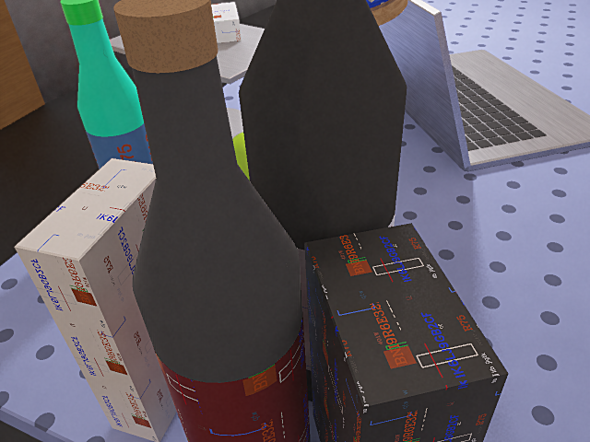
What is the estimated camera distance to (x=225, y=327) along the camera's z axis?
20.1 centimetres

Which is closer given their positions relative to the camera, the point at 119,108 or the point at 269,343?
the point at 269,343

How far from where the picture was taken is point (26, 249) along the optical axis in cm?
25.4

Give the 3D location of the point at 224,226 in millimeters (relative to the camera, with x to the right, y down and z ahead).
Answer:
(-27, 2, 192)

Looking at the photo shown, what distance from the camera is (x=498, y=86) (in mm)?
754

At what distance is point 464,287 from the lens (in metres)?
0.46

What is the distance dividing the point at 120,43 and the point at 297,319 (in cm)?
54.2

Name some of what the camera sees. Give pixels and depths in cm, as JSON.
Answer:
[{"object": "bottle", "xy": [105, 89], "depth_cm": 45.7}]

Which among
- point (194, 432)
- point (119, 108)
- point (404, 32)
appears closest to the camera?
point (194, 432)

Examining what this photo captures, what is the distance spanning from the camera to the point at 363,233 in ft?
0.87

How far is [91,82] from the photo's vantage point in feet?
1.49

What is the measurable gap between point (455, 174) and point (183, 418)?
450 millimetres

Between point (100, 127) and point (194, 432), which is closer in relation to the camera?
point (194, 432)

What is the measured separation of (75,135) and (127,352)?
2.36m

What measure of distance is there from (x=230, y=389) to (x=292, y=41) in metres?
0.16

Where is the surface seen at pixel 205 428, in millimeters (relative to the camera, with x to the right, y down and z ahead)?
(-45, 105, 253)

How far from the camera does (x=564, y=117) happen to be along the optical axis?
671 millimetres

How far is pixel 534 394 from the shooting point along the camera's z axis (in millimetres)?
374
